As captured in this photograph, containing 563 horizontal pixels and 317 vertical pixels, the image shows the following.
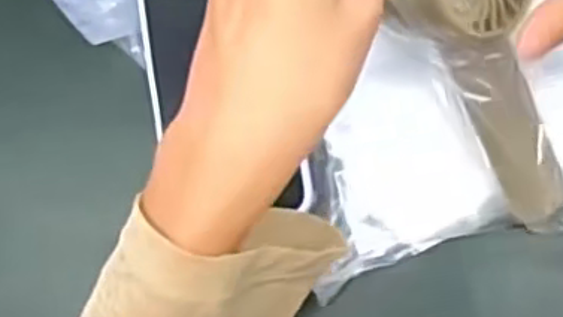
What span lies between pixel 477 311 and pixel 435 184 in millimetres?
124

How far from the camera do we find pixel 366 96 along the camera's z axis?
0.45 meters

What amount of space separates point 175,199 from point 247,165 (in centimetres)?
3.0

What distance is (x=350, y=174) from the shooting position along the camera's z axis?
0.45 metres

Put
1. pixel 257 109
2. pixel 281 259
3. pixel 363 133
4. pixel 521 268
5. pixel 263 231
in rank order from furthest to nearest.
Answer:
1. pixel 521 268
2. pixel 363 133
3. pixel 263 231
4. pixel 281 259
5. pixel 257 109

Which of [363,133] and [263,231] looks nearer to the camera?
[263,231]

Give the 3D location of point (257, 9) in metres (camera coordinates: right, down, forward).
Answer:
(-0.008, -0.050, 0.291)

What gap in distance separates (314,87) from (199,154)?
4.6 cm

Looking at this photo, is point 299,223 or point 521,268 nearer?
point 299,223

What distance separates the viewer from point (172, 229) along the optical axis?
0.31m

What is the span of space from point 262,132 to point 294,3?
45 millimetres

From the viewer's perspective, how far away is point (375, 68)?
1.475 feet

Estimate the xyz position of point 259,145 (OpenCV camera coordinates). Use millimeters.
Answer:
(-7, -4, 294)

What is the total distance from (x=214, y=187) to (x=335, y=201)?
0.16 m

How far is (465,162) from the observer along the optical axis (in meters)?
0.44

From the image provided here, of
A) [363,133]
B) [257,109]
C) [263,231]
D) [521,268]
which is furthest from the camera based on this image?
[521,268]

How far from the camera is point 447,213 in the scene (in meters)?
0.44

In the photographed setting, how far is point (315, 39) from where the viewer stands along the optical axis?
0.29m

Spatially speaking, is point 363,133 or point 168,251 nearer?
point 168,251

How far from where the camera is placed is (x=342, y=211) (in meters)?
0.45

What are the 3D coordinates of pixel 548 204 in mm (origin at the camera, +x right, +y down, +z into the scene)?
(129, 22, 403)

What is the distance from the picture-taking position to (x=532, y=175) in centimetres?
38.7

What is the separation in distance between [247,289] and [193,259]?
0.03m
